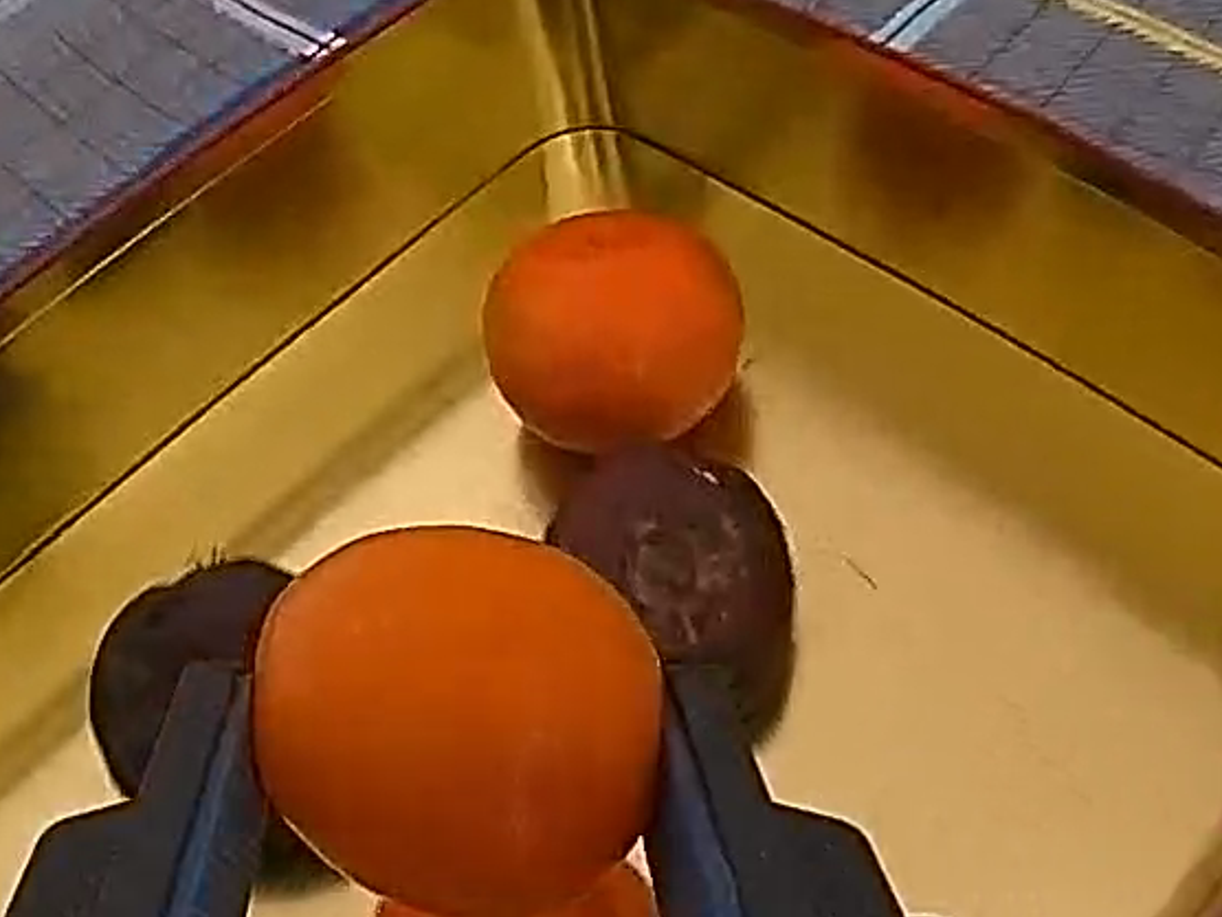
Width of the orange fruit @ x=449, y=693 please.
3.4 cm.

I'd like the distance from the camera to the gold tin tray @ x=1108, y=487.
18.9 cm.

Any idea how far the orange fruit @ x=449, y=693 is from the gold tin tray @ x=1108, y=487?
13.2 cm.

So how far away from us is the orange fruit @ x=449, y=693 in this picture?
10.4 cm.

